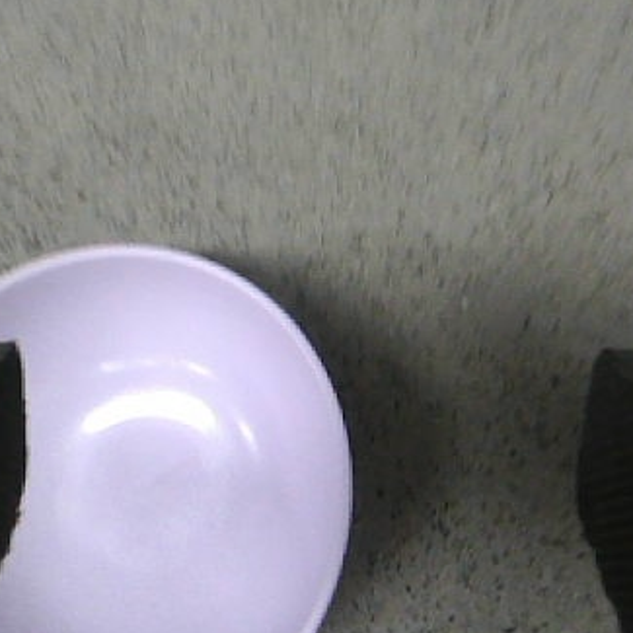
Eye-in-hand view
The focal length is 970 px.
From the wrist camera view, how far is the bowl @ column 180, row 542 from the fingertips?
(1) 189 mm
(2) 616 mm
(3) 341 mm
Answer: 1
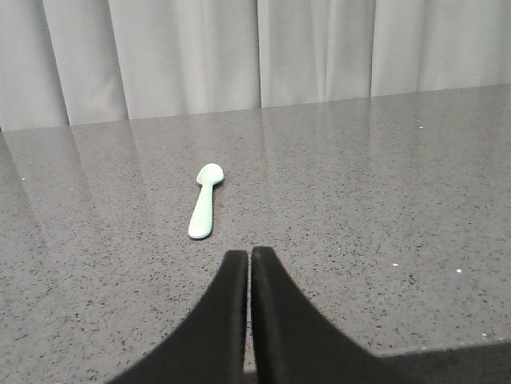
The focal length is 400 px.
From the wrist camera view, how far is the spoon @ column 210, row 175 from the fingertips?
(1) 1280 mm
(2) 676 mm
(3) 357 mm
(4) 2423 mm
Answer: 3
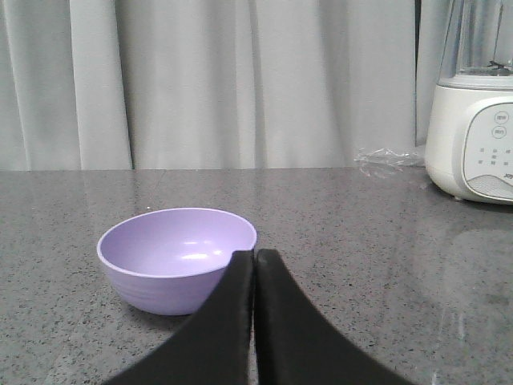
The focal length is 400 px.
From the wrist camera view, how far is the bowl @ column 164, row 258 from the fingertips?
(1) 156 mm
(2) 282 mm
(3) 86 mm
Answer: 2
